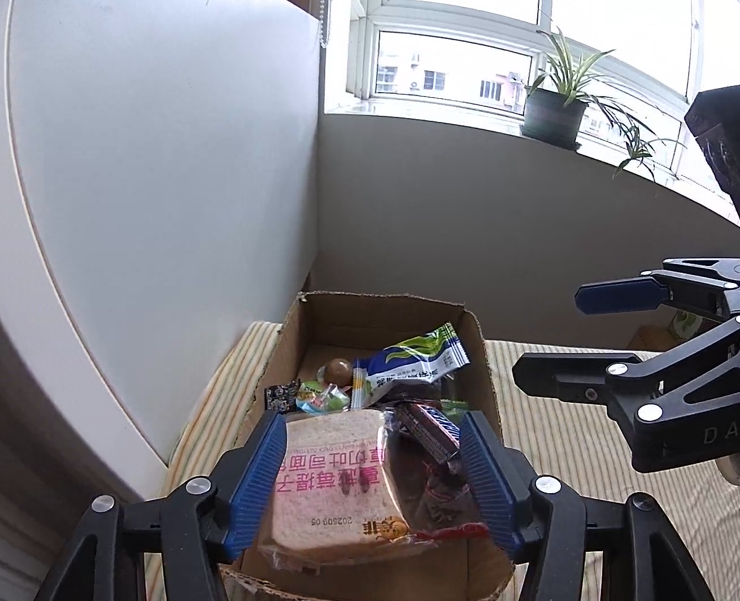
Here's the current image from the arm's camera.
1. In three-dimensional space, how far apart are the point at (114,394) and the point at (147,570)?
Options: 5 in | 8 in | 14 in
5 in
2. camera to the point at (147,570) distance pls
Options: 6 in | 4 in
6 in
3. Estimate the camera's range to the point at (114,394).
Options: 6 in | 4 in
6 in
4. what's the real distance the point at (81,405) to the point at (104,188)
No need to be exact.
5 in.
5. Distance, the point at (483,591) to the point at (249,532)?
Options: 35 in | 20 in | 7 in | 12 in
7 in
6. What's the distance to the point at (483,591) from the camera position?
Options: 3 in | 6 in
6 in
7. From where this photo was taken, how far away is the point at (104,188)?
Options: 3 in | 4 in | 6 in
6 in
